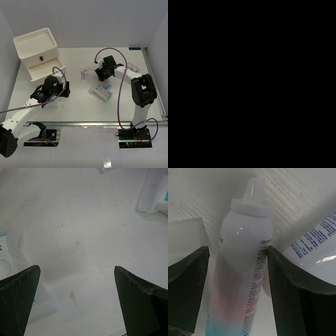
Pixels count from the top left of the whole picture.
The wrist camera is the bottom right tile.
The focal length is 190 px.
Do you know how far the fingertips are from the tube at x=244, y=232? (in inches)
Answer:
0.8 in
